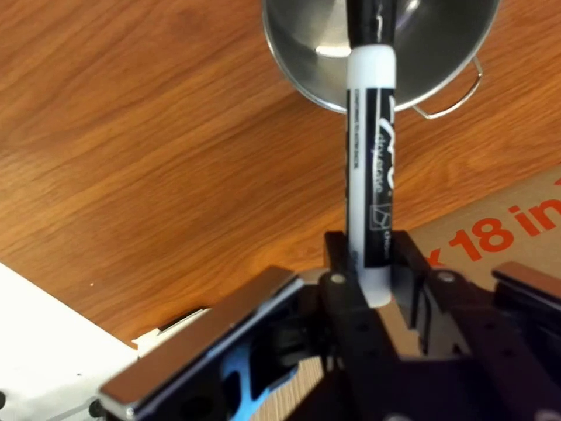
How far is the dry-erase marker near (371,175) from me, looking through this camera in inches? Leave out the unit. 5.9
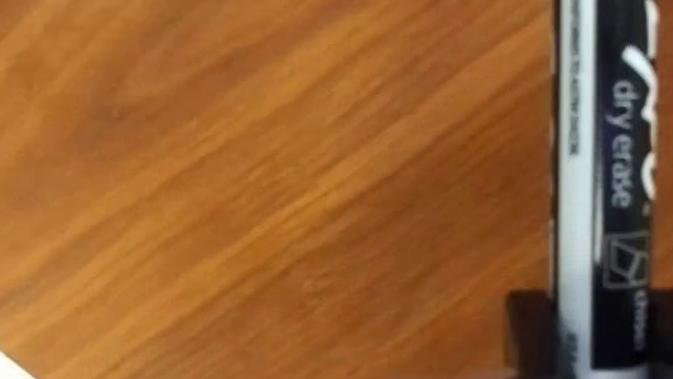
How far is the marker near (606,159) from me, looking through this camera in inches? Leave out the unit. 5.8
